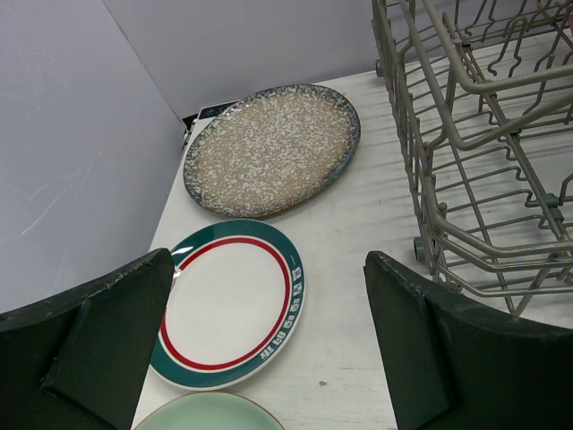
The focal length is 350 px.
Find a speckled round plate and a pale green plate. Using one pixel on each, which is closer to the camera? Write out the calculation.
Speckled round plate: pixel (274, 148), depth ≈ 53.2 cm
Pale green plate: pixel (209, 414), depth ≈ 31.7 cm
Depths: 31.7 < 53.2
Answer: pale green plate
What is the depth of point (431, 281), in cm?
10.5
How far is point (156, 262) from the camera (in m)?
0.13
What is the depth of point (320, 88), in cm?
57.0
